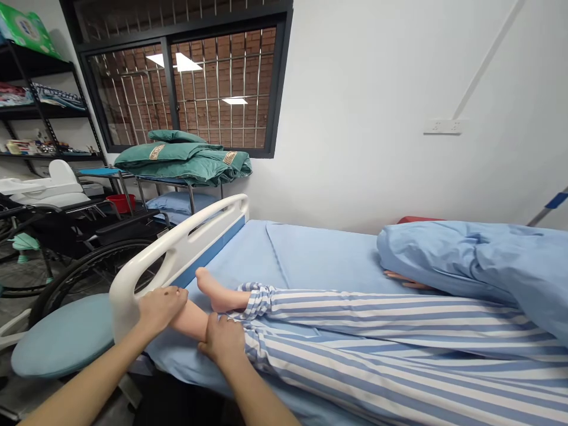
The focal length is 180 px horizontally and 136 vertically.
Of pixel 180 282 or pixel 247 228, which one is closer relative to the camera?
pixel 180 282

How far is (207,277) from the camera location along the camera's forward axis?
0.461 metres

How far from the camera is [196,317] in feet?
1.267

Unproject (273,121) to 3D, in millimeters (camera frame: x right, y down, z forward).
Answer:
(-87, -864, 1316)

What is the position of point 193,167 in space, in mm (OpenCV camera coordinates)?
(-526, -357, 985)

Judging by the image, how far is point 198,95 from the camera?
6.493 feet

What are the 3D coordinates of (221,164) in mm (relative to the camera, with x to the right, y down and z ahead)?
(-403, -408, 1116)

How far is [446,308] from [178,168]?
1.351m

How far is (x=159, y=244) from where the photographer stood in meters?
0.410

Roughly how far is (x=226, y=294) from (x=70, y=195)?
1.476 metres

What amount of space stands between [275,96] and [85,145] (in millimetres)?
2161

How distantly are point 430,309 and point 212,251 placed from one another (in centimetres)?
66.5

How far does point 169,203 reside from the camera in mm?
1406

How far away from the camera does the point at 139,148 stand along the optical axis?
108.6 cm

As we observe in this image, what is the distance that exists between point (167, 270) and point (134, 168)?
131.4cm

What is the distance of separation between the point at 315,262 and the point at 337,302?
29.8 cm

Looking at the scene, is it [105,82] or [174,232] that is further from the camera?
[105,82]

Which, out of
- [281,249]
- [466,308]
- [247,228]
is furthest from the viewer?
[247,228]

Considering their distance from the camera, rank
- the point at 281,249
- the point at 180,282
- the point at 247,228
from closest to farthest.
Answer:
the point at 180,282 < the point at 281,249 < the point at 247,228

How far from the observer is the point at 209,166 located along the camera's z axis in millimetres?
1055

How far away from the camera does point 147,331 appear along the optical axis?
0.907ft

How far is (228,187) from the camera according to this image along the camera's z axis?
1.515 meters
